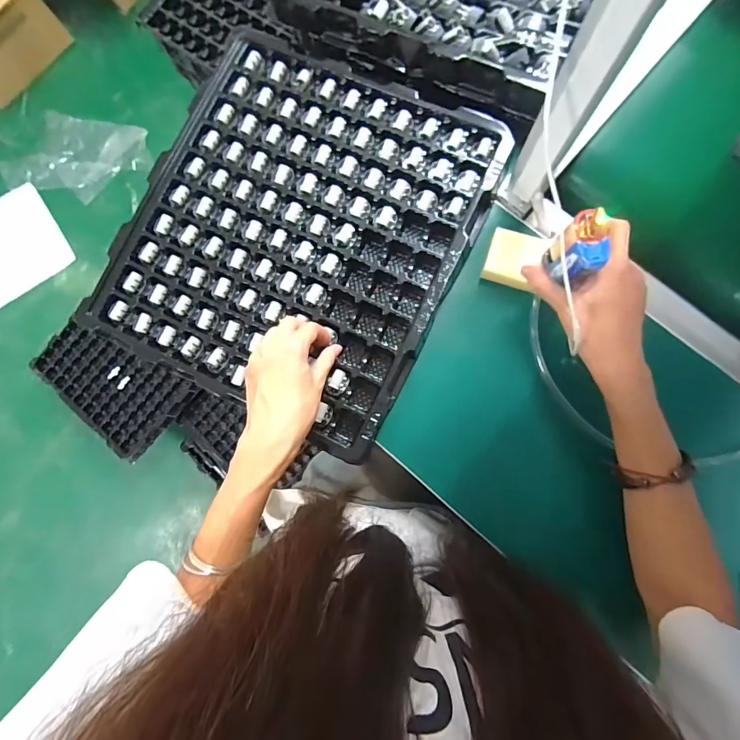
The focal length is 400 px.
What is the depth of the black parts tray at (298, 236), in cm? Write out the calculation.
Endpoints: (383, 84), (223, 396)
True size ≈ 39.6 cm
Size in pixels = √((383 - 223)² + (396 - 84)²) = 351 px
Depth = focal length · true size / size in pixels = 400 · 39.6 / 351 = 45.1 cm
